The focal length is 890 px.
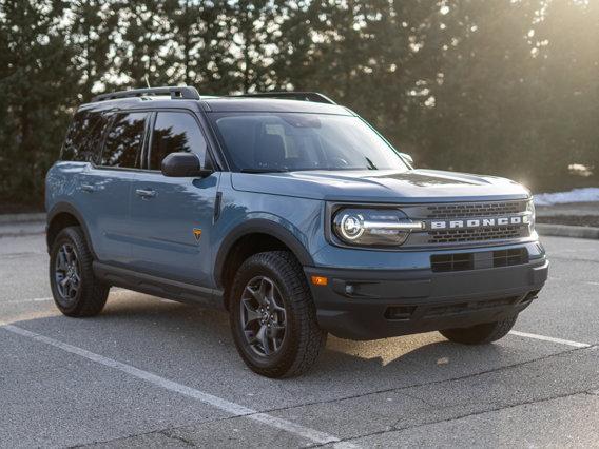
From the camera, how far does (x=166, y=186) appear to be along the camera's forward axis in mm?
6852

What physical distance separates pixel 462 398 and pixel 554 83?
28521 millimetres

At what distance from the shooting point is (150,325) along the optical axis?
7859 mm

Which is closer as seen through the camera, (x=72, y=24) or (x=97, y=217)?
(x=97, y=217)

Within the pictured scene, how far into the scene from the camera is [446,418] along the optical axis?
499cm

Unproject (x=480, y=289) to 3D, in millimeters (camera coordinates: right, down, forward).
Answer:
(1145, 411, 5651)

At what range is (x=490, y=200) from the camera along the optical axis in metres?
5.89

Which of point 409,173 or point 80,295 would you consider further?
point 80,295

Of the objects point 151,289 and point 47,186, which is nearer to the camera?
point 151,289

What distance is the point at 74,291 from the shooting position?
8.13m

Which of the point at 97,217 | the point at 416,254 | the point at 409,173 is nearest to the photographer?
the point at 416,254

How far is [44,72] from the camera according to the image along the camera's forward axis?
21703mm

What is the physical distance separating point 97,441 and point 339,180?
227 centimetres

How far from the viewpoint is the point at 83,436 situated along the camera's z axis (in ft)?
15.3

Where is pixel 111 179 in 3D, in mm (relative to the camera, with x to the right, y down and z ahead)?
(-1615, -385, 7605)

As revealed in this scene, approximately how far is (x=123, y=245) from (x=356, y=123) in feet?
7.20

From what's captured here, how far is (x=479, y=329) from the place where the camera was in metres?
6.78

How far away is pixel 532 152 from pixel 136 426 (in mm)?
26816

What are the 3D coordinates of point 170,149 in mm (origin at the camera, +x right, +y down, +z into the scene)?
(-1032, -602, 7086)

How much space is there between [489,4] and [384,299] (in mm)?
26748

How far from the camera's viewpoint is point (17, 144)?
2185 cm

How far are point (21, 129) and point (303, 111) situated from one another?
656 inches

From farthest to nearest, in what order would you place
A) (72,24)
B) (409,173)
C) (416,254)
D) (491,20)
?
(491,20), (72,24), (409,173), (416,254)
